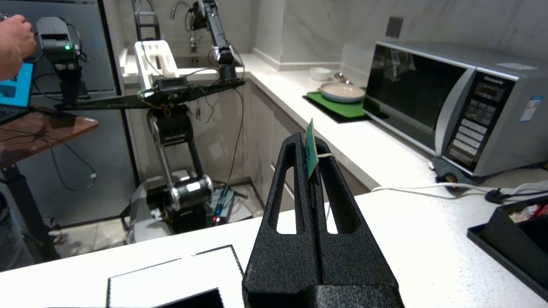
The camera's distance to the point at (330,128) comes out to 3.4 ft.
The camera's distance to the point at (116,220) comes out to 5.8 ft.
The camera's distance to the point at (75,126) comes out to 3.3 ft.
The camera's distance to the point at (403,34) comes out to 4.3 ft.
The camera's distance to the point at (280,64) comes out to 5.4 ft.
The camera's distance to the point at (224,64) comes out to 4.7 ft.
